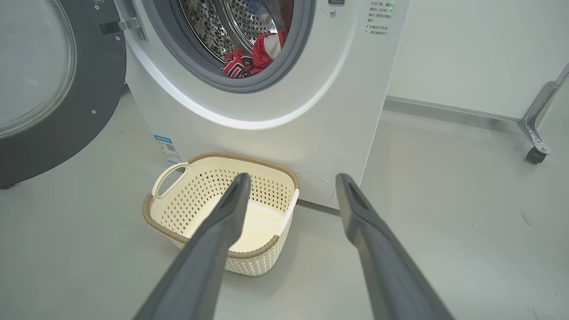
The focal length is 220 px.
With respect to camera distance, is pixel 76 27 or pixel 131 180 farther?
pixel 131 180

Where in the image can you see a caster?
[534, 153]

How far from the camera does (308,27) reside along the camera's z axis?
313mm

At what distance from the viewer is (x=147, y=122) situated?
55.8 centimetres

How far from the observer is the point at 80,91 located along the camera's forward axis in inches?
13.84

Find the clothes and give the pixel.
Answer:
(254,55)

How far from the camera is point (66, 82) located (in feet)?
1.09

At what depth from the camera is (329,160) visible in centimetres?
43.3

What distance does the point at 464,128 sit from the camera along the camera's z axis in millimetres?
831

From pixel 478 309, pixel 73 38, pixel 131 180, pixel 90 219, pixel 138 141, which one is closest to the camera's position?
pixel 73 38

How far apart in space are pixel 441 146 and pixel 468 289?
19.23 inches

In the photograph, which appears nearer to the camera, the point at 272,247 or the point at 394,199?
the point at 272,247

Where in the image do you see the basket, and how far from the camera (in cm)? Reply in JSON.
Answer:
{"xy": [249, 254], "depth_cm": 33.7}

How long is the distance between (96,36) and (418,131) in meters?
0.95

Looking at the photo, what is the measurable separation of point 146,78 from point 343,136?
0.43m

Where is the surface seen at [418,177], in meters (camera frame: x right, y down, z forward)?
(0.400, 0.057, 0.643)

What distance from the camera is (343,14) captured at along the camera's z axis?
28.5 centimetres

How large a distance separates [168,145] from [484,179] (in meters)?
0.92

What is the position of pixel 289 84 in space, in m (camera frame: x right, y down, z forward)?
(0.011, -0.128, 0.380)

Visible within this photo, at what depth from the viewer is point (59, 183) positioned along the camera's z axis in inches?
25.41
